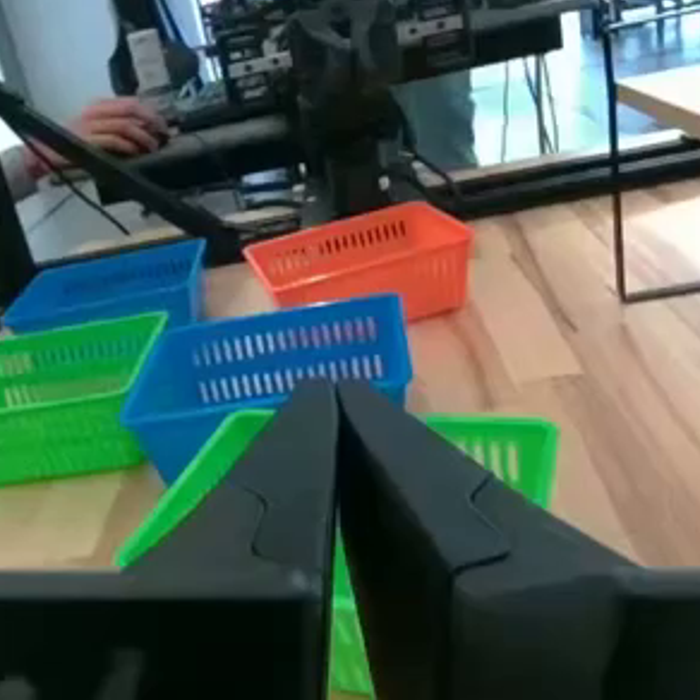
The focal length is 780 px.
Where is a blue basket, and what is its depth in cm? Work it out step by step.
Location: (228, 365)
Opposite edges: (123, 423), (404, 327)
Apparent size = √((404 - 123)² + (423 - 327)²) = 297 px
Real size ≈ 16.6 cm
Distance = focal length × real size / apparent size = 780 × 16.6 / 297 = 43.6 cm
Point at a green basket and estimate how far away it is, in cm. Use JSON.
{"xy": [10, 423], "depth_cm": 44.4}
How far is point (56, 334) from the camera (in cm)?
53.5
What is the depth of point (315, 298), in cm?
54.4
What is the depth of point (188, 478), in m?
0.342
